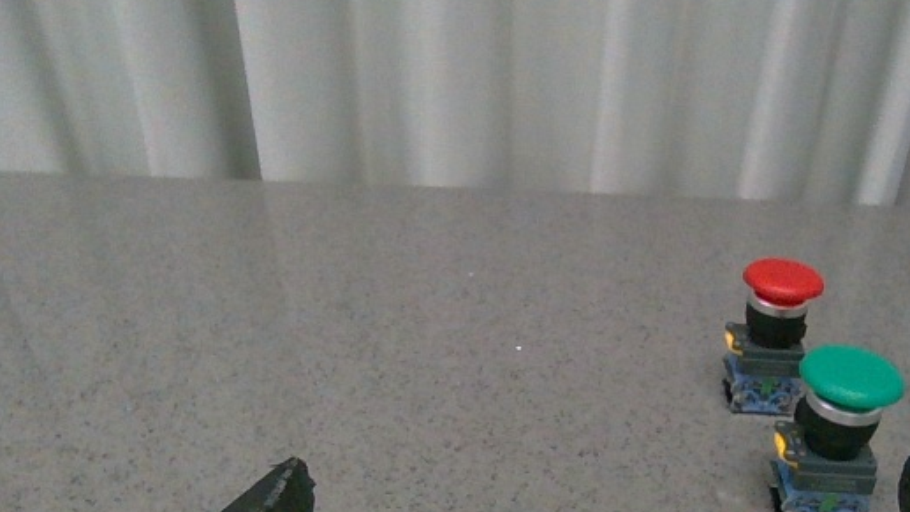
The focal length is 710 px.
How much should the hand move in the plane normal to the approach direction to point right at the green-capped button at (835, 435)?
0.109 metres to the right, 0.104 metres down
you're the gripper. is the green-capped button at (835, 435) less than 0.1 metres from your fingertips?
No
